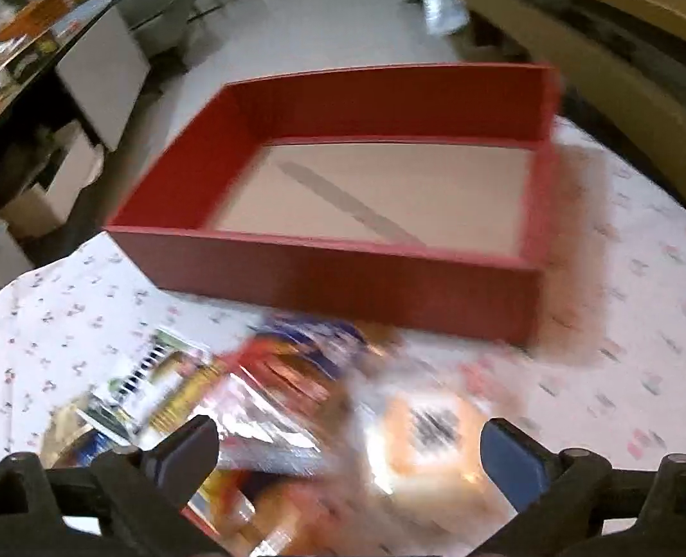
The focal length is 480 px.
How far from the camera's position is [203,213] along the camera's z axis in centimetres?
39.3

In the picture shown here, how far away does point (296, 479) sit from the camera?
0.192 metres

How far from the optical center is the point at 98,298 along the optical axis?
38.2 cm

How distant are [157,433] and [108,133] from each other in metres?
1.042

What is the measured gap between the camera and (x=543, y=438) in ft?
0.693

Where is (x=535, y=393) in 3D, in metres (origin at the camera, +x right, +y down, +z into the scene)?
(0.099, 0.058, 0.228)

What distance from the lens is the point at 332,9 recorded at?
1.599 metres

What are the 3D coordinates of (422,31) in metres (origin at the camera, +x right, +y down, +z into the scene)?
(0.221, -0.710, 1.230)

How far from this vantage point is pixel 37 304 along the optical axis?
0.402 m

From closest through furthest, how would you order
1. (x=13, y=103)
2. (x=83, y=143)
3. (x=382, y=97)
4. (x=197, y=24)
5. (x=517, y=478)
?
(x=517, y=478), (x=382, y=97), (x=13, y=103), (x=83, y=143), (x=197, y=24)

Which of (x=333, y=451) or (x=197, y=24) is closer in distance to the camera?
(x=333, y=451)

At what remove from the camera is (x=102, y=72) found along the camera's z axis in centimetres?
108.0

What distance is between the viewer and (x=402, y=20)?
133.5cm

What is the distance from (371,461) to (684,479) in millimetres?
143

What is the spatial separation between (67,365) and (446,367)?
0.297m

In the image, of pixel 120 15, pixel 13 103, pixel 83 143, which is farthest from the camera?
pixel 120 15

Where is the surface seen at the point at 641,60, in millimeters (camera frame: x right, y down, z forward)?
(264, -202, 337)

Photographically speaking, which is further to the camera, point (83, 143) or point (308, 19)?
point (308, 19)

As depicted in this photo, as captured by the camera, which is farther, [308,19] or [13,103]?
[308,19]

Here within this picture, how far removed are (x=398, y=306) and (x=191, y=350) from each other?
0.454 feet

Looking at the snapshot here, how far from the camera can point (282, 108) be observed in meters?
0.402

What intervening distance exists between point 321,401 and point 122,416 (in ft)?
0.428

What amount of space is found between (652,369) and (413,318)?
0.136 meters
